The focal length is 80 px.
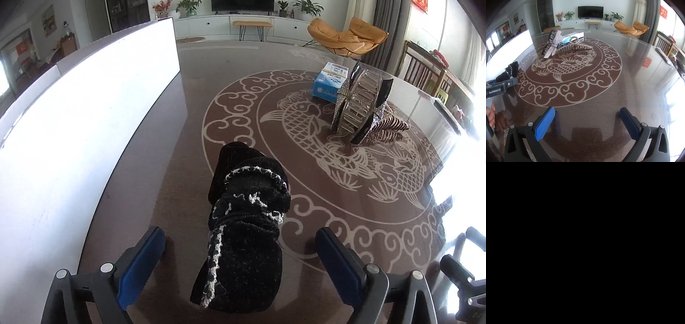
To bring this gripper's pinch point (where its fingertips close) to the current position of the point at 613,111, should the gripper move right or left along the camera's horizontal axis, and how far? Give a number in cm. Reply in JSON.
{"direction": "right", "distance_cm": 4.1}

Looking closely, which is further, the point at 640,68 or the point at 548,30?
the point at 548,30

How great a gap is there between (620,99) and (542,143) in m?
0.152

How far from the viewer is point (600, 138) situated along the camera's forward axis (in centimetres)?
8.8

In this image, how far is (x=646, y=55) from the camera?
0.761 feet

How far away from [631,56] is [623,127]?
0.216m

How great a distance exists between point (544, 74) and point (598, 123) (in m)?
0.154

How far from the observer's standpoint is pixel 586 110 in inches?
4.49

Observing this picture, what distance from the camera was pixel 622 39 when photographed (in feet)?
1.016

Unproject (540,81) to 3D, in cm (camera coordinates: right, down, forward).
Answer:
(-10.4, -0.9, 14.8)

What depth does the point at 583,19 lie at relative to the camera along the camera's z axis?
188.0 cm

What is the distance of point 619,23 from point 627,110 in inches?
87.48

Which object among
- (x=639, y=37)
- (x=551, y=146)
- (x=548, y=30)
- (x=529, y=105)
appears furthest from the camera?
(x=548, y=30)

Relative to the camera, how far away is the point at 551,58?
0.199m

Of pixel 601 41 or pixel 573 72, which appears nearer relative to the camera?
pixel 573 72

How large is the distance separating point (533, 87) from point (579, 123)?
0.412ft

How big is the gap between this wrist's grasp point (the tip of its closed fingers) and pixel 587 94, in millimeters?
22

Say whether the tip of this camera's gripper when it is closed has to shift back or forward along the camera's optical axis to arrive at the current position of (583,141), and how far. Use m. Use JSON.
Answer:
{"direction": "back", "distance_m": 0.044}

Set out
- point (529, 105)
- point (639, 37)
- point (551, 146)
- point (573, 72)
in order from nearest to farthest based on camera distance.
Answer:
point (551, 146)
point (529, 105)
point (573, 72)
point (639, 37)

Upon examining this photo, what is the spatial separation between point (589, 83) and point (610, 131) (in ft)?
0.295

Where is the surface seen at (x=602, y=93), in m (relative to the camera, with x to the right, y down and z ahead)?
(0.028, 0.013, 0.132)

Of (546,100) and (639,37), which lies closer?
(546,100)

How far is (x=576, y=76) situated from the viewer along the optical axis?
0.509 feet

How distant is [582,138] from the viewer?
0.291 feet

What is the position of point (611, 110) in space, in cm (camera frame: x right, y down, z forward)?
(3.8, 4.0, 11.3)

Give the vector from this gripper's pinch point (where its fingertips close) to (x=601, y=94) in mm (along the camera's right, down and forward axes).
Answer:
(24, -21, 1)

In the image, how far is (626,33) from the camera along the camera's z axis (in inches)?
48.54
